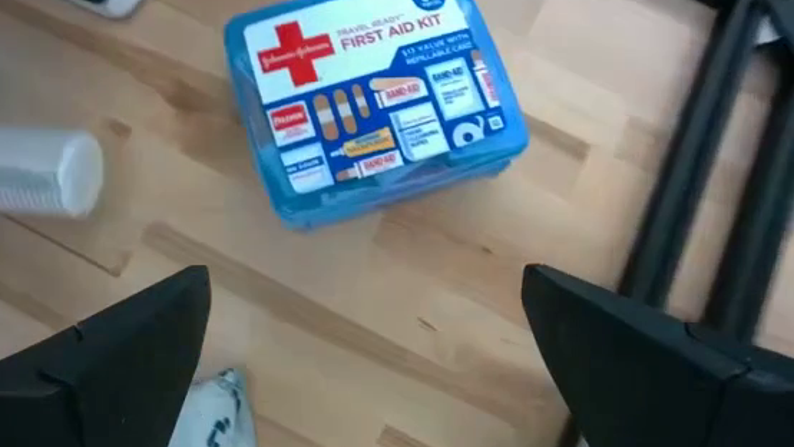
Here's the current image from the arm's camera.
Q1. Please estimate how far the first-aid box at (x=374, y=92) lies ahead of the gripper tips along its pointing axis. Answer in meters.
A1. Approx. 0.179 m.

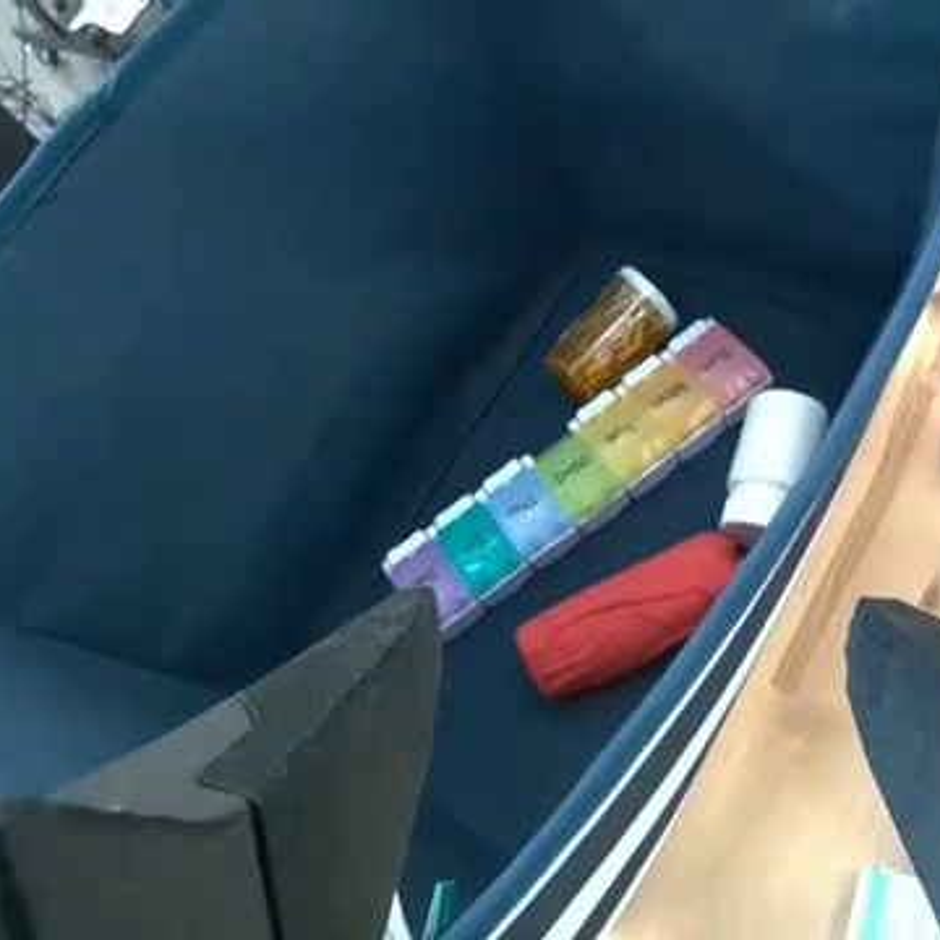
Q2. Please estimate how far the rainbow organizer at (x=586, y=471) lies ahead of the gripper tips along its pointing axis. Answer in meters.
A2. Approx. 0.320 m.

